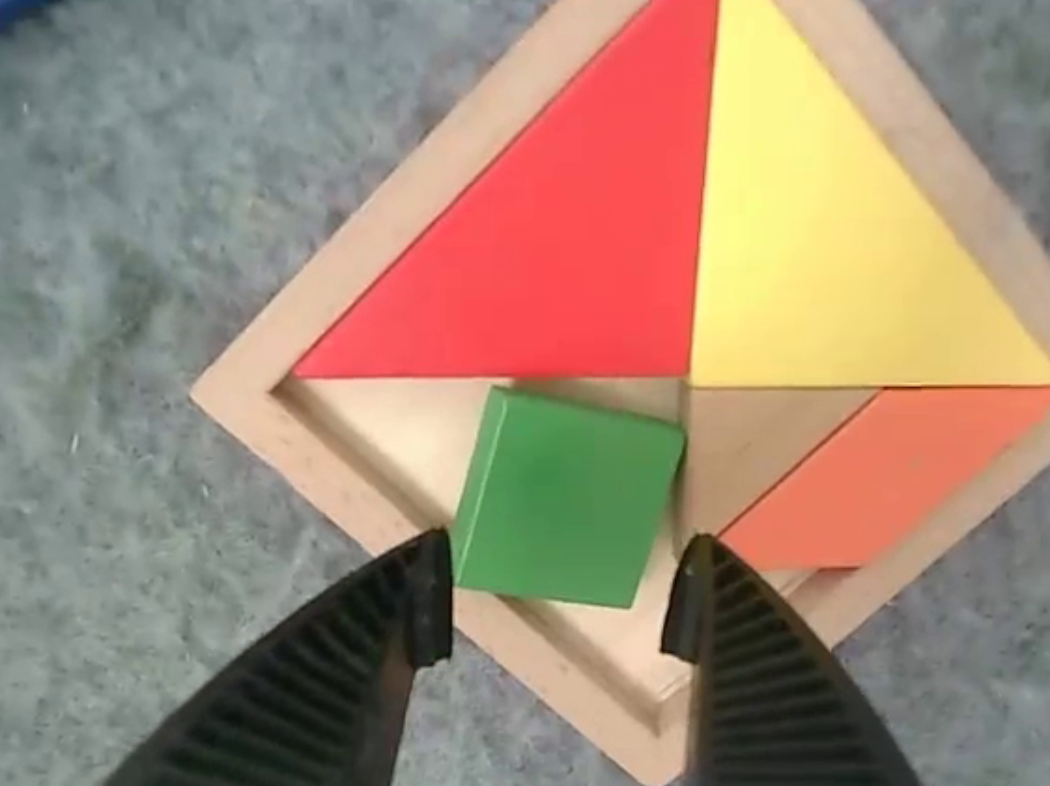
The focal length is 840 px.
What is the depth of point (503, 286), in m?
0.141
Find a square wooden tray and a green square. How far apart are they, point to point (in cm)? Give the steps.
Square wooden tray: pixel (255, 394), depth ≈ 14.4 cm
Green square: pixel (568, 499), depth ≈ 15.2 cm
Gap across the image ≈ 5.7 cm
Depth gap = 15.2 − 14.4 = 0.8 cm
Total distance = √(gap across the image² + depth gap²) = √(5.7² + 0.8²) = 5.8 cm
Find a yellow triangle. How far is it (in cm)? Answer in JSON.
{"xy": [839, 239], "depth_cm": 14.3}
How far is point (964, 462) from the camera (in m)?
0.156
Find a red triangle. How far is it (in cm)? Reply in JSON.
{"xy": [540, 239], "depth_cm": 13.9}
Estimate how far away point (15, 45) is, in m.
0.134
